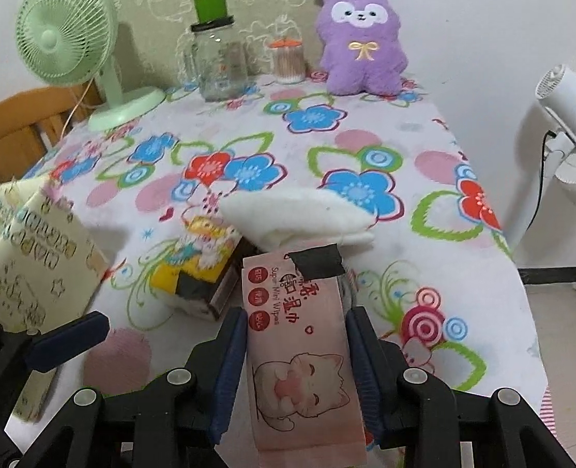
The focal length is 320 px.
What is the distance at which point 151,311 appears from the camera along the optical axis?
0.21 m

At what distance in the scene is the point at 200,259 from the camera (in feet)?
0.69

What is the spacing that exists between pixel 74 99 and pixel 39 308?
0.70 meters

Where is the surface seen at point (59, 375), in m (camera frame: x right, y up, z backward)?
(-0.170, -0.104, -0.174)

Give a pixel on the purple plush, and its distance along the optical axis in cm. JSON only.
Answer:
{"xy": [360, 41], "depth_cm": 41.2}

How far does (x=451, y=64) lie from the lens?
51.2 centimetres

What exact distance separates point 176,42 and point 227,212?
562 mm

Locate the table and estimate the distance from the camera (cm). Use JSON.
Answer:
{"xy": [479, 320], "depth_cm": 17.5}

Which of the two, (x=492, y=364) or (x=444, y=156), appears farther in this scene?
(x=444, y=156)

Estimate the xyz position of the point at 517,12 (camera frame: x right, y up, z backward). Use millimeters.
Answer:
(453, 443, -390)

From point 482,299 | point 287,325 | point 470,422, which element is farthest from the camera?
point 482,299

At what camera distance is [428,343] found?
17.1 centimetres

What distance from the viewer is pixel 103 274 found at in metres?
0.24

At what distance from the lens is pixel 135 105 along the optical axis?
521mm

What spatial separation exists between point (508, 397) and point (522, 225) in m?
0.71

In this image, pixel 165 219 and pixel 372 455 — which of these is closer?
pixel 372 455

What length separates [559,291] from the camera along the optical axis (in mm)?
901

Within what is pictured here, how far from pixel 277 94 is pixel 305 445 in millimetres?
494

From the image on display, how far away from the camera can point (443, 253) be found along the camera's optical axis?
0.717 feet
